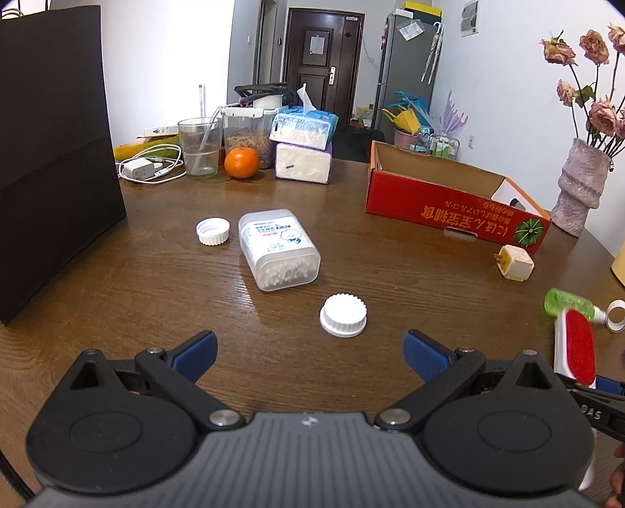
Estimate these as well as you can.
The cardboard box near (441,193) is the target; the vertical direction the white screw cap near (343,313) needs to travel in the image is up.
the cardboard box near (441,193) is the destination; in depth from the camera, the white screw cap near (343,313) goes farther
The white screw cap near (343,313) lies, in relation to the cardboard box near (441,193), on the left side of it in the image.
